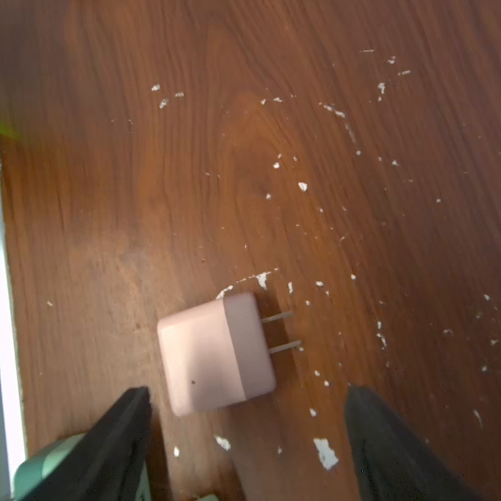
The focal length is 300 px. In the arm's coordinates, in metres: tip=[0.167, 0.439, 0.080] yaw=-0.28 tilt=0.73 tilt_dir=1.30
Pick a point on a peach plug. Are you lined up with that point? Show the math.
Peach plug: pixel (211, 353)
Where the gripper would land if lowered vertically: (244, 387)
Gap right in the image: about -0.014 m
Gap up in the image: about 0.013 m
Image right, in the arm's axes = (cos(yaw), sin(yaw)) = (cos(-0.28), sin(-0.28)) = (0.961, -0.276)
Image up, in the arm's axes = (-sin(yaw), cos(yaw)) = (0.276, 0.961)
Move = gap right * image right + gap up * image up = -0.014 * (0.961, -0.276) + 0.013 * (0.276, 0.961) = (-0.010, 0.016) m
Goal = tip + move = (0.167, 0.439) + (-0.010, 0.016) = (0.157, 0.455) m
Distance to move = sqrt((-0.010)^2 + 0.016^2) = 0.019 m
Lined up (within 0.02 m)? 0.019 < 0.02, so yes
